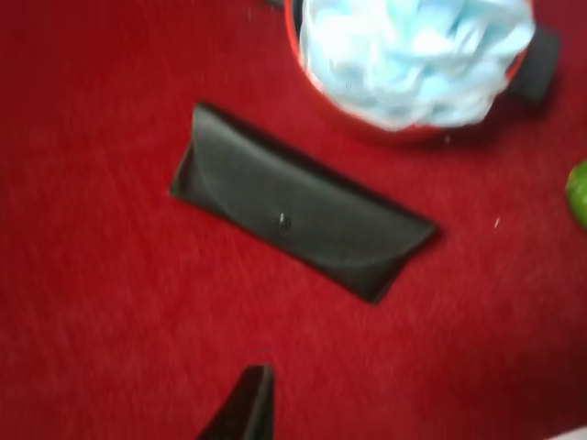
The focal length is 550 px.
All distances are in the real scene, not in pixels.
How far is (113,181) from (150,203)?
2.9 centimetres

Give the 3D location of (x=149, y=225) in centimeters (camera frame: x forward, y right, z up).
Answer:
(37.6, -10.0, -0.2)

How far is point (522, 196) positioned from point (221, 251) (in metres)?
0.210

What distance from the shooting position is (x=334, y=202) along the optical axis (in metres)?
0.347

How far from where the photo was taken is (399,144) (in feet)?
1.243

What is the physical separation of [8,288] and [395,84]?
0.914ft

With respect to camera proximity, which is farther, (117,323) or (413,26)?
(117,323)

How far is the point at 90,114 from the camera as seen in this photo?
0.383 m

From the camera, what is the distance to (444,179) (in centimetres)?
38.5

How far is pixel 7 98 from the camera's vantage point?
382 millimetres

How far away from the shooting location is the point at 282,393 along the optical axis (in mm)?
369

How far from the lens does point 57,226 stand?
0.374 metres

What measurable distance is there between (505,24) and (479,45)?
16 millimetres

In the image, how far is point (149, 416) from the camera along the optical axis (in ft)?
1.196

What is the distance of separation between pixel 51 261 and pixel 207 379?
0.130 metres

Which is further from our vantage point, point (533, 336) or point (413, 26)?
point (533, 336)

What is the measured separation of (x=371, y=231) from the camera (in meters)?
0.348

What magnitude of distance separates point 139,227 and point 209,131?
3.30 inches

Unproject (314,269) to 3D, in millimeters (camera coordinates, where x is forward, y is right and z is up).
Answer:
(373, 10, -31)

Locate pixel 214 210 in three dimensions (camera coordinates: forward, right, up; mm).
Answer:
(367, -56, 8)
